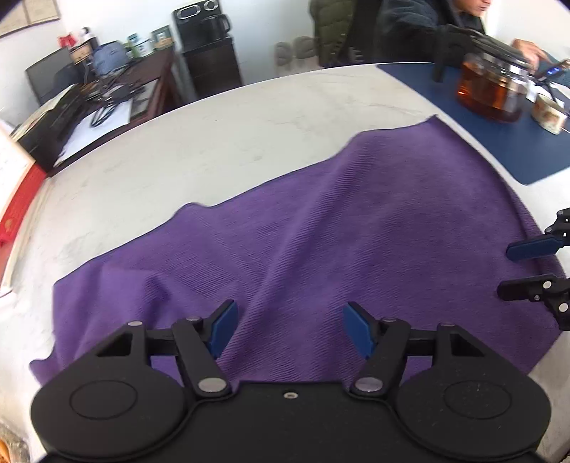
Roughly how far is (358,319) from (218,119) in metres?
0.369

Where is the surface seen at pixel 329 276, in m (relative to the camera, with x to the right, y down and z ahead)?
(0.029, 0.025, 0.204)

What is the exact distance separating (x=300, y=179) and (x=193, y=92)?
160.1cm

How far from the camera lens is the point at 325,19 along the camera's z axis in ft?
2.894

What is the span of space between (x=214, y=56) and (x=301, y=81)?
1219mm

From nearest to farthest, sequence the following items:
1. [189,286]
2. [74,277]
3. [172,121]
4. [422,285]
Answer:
[422,285] → [189,286] → [74,277] → [172,121]

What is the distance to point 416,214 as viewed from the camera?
225mm

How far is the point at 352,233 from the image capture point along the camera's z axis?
0.730 ft

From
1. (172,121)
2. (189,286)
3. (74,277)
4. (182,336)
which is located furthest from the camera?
(172,121)

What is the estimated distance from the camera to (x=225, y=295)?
20.6 centimetres

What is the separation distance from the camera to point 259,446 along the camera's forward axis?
1.58 inches

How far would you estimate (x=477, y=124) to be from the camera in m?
0.302

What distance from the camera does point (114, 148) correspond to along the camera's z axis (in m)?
0.390

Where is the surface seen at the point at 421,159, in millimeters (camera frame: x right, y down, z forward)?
(148, -96, 265)

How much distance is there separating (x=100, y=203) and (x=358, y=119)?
0.378 meters

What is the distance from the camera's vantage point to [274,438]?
4.2 cm

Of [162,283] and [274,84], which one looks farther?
[274,84]

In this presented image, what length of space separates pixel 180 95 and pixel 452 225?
1.771 metres

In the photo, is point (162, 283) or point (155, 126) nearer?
point (162, 283)

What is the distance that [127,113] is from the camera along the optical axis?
1.723 ft

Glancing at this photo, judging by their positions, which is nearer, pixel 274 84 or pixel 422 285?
pixel 422 285

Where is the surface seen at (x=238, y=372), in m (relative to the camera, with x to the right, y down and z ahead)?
(-0.038, 0.090, 0.170)

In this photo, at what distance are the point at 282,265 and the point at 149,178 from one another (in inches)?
9.18
